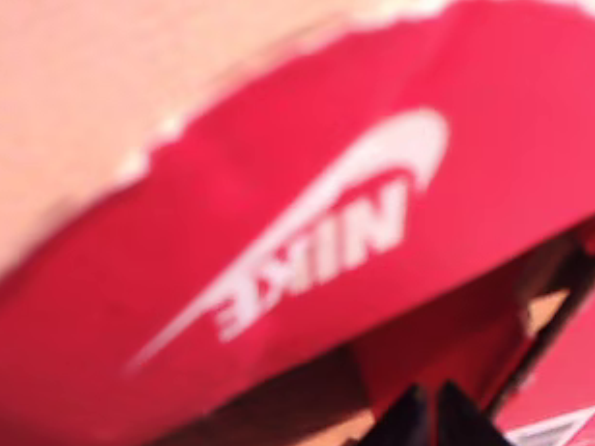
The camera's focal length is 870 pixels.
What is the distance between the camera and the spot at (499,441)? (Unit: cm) 10.7 cm
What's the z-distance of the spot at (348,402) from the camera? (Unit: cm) 18.9 cm
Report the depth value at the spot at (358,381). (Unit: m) 0.192 m
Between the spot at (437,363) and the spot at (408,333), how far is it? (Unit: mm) 12 mm
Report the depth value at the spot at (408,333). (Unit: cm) 15.4 cm
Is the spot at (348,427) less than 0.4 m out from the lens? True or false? true
